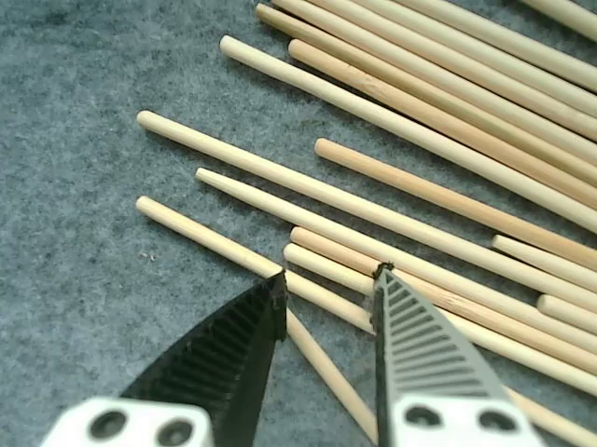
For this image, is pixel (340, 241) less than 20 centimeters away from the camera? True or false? True.
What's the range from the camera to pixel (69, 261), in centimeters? Approximately 14.6 centimeters.
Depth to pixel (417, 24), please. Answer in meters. Approximately 0.129 meters.
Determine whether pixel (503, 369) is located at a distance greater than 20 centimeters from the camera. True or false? False.
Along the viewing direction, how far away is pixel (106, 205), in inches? Approximately 5.7 inches.
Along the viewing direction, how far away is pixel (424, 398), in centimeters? Approximately 7.2 centimeters.
